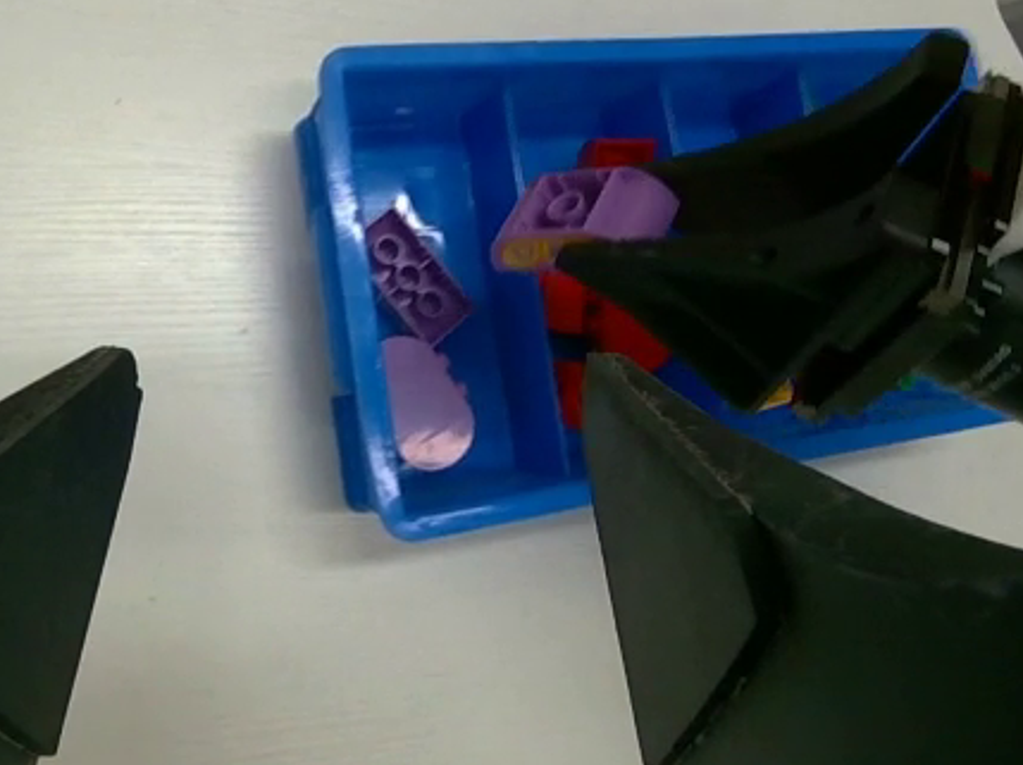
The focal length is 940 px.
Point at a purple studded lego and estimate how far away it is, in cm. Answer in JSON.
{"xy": [621, 203], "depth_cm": 31.8}
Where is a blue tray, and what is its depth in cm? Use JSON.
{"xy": [430, 132], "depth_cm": 46.7}
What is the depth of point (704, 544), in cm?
9.0
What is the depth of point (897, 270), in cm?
23.1
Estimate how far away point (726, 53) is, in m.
0.432
